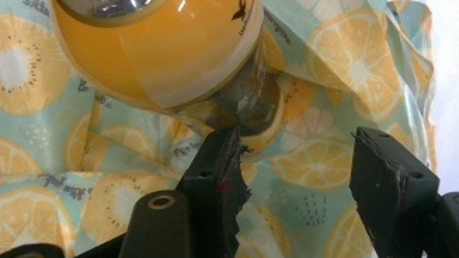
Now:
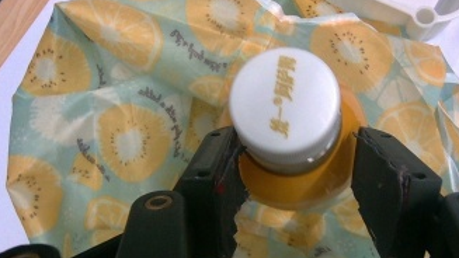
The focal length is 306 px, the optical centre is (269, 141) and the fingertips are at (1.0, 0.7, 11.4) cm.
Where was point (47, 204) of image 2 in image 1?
out of view
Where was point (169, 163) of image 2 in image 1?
[71, 96]
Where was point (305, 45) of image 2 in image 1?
out of view
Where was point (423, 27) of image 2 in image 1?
out of view
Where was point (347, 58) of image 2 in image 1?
out of view
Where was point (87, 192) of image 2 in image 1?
out of view
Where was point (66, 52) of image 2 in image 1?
out of view
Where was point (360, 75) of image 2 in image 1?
out of view
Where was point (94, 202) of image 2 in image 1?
out of view
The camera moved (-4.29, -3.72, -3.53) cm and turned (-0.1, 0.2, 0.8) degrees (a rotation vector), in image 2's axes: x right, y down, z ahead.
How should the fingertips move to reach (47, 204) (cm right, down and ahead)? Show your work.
Same point in image 1: out of view, so can't triangulate
Depth by eye ≈ 17.6 cm
Right of the camera ≈ -13.0 cm
Down from the camera ≈ 3.6 cm
Offset = (right, down, depth) - fingertips = (-13.0, 3.6, 17.6) - (1.0, 0.7, 11.4) = (-14.0, 2.9, 6.2) cm
Between the fingers? no
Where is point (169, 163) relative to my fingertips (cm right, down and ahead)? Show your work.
Same point in image 1: (71, 96)
Lens distortion: small
Corrected for the turn = (71, 96) rotated by (0.1, -0.2, -0.8) degrees = (69, 98)
Parallax in x = 69 - 169 = -100 px
Pixels from centre = 69 - 269 = -200 px
Depth = (focal length · move right - pixels from centre · move ahead) / parallax = (306 · (-4.29) - (-200) · (-3.53)) / (-100) = (-1312.74 - 706) / (-100) = -2018.74 / (-100) = 20.2 cm
Right of the camera = (x - centre x) · depth / focal length = (169 - 269) · 20.2 / 306 = -6.6 cm
Down from the camera = (y - centre y) · depth / focal length = (163 - 141) · 20.2 / 306 = 1.5 cm
Offset = (right, down, depth) - fingertips = (-6.6, 1.5, 20.2) - (1.0, 0.7, 11.4) = (-7.6, 0.8, 8.8) cm
Between the fingers? no
